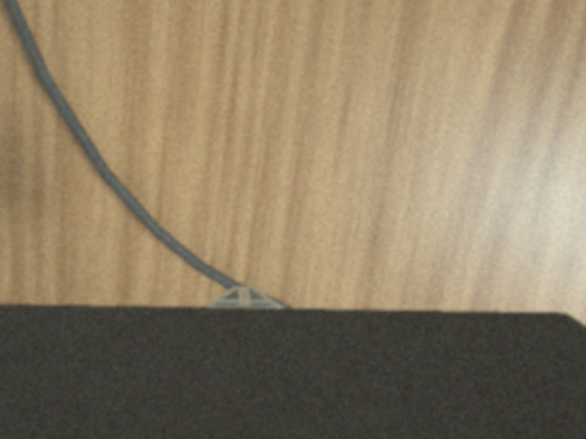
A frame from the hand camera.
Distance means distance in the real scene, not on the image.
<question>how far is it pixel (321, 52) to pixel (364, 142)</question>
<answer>about 4.6 cm</answer>
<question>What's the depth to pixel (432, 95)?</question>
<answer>about 21.7 cm</answer>
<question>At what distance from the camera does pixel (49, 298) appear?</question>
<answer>about 21.2 cm</answer>
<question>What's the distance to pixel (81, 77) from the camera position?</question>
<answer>about 18.9 cm</answer>
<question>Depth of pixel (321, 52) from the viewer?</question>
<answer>about 20.4 cm</answer>
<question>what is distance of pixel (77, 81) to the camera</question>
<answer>about 18.9 cm</answer>
